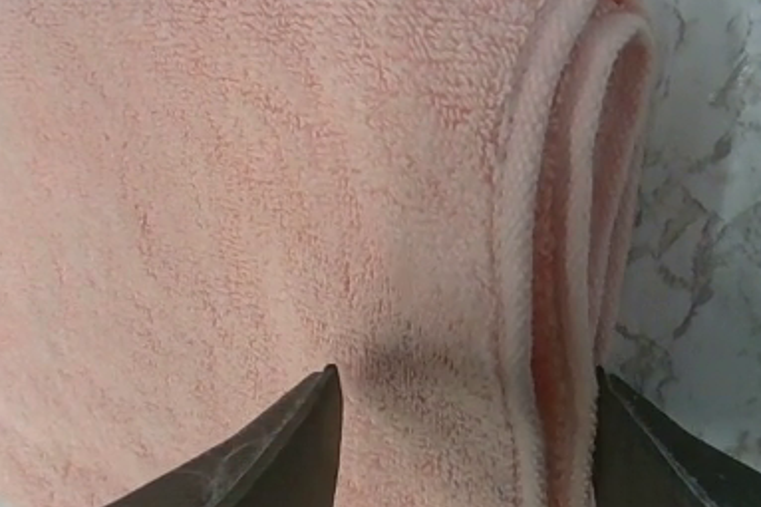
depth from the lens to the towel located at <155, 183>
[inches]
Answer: Approximately 7.2 inches.
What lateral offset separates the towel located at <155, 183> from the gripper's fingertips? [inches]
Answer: Left: 2.9 inches.
